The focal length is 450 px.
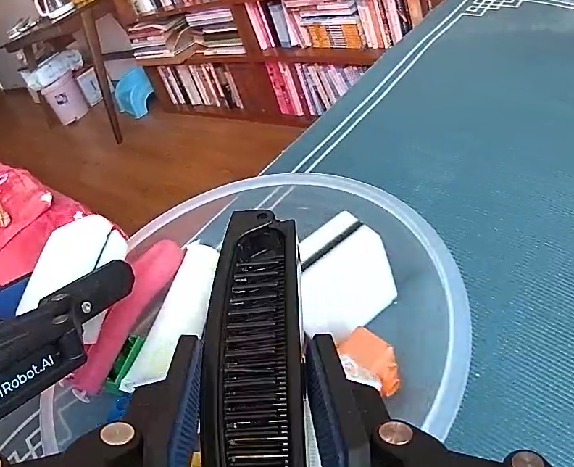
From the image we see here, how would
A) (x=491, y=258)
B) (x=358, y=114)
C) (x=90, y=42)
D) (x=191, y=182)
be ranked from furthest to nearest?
(x=90, y=42)
(x=191, y=182)
(x=358, y=114)
(x=491, y=258)

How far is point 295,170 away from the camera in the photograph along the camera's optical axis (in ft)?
1.11

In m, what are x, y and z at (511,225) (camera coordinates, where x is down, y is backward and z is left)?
(-0.004, -0.236, -0.131)

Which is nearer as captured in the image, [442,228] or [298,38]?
[442,228]

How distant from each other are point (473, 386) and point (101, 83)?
7.320 ft

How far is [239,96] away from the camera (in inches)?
75.27

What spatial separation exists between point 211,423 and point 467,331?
0.373 ft

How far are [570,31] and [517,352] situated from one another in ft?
1.21

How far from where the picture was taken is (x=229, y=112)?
2032mm

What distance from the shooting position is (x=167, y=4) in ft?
5.80

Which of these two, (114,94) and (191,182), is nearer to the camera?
(191,182)

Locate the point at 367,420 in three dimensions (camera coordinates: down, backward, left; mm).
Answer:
(38, -85, -17)

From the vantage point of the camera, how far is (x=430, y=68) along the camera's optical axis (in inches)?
14.97

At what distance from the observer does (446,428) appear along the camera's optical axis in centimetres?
14.4

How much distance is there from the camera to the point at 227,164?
1.71 metres

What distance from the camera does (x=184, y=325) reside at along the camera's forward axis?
232 millimetres

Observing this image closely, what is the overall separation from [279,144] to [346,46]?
0.47m

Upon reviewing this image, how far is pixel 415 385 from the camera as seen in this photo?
6.91 inches

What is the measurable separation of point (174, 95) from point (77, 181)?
67.1 centimetres

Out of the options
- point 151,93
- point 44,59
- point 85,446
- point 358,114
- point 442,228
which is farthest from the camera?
point 44,59

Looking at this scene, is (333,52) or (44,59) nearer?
(333,52)

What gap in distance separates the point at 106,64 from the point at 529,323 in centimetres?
276.6

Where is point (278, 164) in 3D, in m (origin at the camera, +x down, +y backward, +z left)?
(-0.054, -0.352, 0.006)
